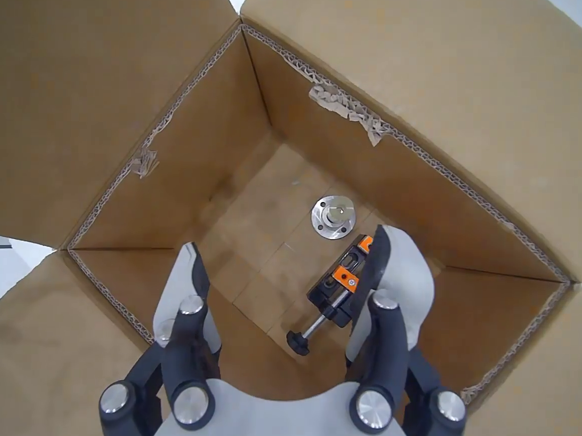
Is the width of the round metal disc above 5 in? (yes/no)
No.

Could you work out the distance between the round metal disc at (334,218) and the black clamp at (336,287) in inches?
Approx. 3.3 in.

Camera distance of the round metal disc in inches?
Approx. 12.4 in.

